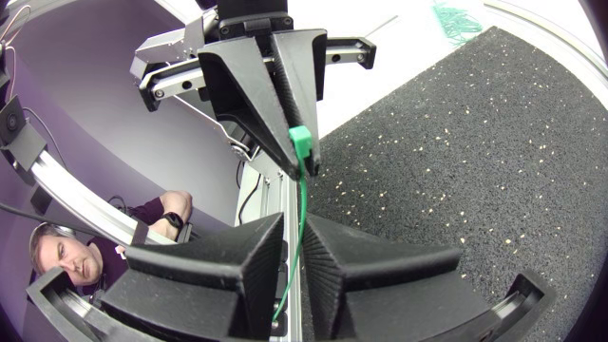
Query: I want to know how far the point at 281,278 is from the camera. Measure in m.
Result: 0.278 meters
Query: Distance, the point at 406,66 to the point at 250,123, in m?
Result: 0.456 meters
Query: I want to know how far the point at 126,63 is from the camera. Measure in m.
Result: 1.393 meters
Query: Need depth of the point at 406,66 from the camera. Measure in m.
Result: 0.418 meters
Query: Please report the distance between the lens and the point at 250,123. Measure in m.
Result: 0.115 meters
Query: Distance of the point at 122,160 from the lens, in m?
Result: 1.107 meters
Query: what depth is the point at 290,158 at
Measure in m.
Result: 0.081 meters
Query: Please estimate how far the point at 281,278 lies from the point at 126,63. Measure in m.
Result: 2.179 meters
